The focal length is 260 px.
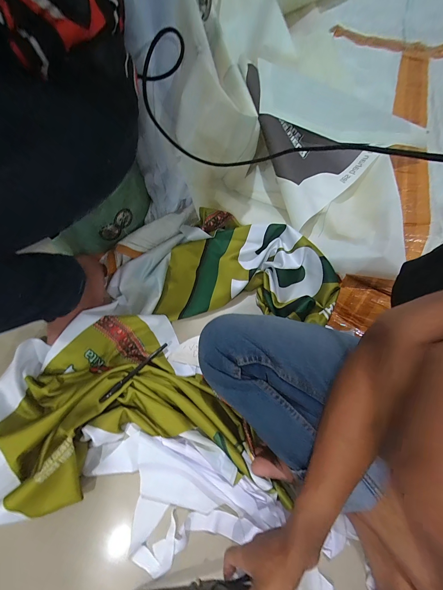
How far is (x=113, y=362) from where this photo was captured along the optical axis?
511 millimetres

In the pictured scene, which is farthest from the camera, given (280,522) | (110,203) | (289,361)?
(110,203)

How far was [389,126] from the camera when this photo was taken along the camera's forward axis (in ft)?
2.217

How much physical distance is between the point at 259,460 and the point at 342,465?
0.478ft

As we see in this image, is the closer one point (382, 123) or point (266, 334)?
point (266, 334)

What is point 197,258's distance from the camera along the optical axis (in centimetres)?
58.3

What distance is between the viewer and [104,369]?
48.9 centimetres

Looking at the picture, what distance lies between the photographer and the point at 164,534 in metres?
0.411

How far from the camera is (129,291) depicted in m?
0.556

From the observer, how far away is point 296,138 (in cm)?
66.1

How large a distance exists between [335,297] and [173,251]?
1.155ft

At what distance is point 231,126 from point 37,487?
0.657 metres

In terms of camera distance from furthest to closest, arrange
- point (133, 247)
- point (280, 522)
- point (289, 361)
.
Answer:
point (133, 247) → point (280, 522) → point (289, 361)

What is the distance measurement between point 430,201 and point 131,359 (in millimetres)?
762

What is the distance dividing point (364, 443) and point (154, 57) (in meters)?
0.617

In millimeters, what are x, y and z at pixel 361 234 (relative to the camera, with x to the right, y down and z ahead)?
(288, -125, 540)

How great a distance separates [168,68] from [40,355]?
55.1cm

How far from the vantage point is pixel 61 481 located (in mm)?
402

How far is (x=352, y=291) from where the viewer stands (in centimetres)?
52.5

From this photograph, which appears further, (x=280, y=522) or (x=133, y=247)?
(x=133, y=247)

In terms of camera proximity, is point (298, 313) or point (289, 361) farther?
point (298, 313)

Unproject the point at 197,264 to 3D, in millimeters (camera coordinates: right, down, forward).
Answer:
(-54, -68, 586)

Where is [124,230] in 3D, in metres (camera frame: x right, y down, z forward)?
(-0.197, -0.131, 0.532)
